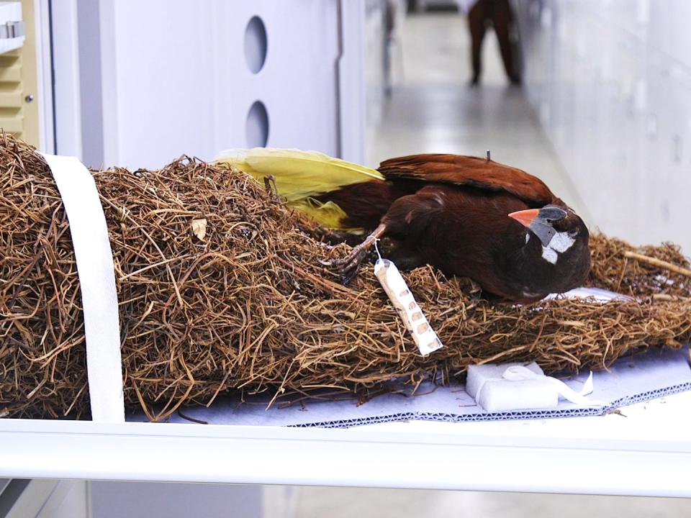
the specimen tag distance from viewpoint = 1098 mm
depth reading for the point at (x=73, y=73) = 1293 mm
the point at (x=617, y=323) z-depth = 1175 mm
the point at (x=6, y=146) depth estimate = 1073 mm
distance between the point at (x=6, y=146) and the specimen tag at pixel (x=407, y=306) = 352 mm
